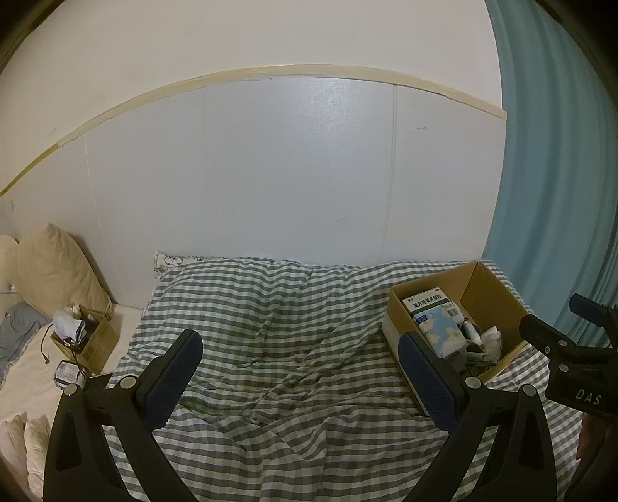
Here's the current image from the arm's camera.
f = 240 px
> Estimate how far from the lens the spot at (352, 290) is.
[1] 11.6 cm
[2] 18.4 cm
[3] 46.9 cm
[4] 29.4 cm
[3] 46.9 cm
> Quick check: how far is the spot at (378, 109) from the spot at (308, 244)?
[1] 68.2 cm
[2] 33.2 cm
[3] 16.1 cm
[2] 33.2 cm
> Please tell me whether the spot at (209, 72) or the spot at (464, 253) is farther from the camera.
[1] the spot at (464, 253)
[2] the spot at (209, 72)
[1] the spot at (464, 253)
